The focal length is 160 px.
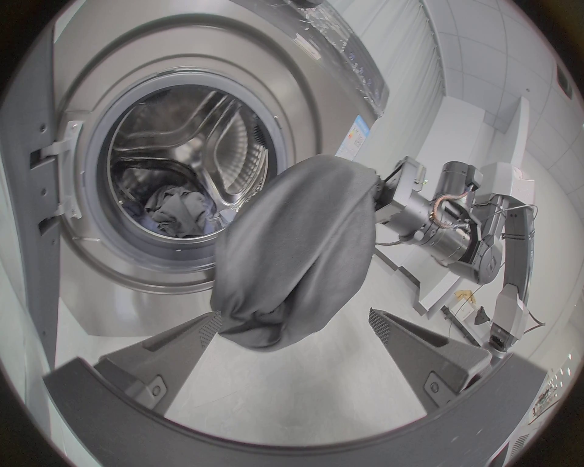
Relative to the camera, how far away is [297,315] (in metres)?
0.142

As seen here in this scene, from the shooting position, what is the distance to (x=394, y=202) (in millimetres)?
131

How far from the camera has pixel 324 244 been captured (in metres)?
0.136

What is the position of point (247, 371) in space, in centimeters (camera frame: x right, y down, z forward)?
(-14.0, 43.4, 38.5)

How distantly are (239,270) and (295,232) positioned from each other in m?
0.076

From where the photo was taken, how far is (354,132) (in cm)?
28.0

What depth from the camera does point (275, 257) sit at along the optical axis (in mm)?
155

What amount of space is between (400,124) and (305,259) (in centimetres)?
176.9

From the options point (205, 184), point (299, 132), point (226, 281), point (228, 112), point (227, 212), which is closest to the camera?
point (226, 281)

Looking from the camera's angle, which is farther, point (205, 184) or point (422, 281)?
point (422, 281)

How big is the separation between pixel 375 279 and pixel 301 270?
1626 millimetres

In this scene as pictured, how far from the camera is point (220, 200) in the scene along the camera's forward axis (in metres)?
0.536

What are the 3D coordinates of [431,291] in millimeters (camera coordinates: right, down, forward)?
(1398, 585, 1196)

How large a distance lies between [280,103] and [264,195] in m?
0.154

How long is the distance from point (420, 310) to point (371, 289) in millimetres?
715

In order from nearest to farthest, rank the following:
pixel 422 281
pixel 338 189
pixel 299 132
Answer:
pixel 338 189
pixel 299 132
pixel 422 281

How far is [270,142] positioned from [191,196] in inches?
9.44

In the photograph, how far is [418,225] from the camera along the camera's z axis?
15.1 cm

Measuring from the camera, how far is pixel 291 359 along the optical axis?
484 mm

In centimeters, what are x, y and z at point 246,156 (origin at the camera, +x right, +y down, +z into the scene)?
(-15.7, -26.7, 50.8)

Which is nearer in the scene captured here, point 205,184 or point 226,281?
point 226,281

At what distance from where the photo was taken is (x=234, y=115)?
0.388m
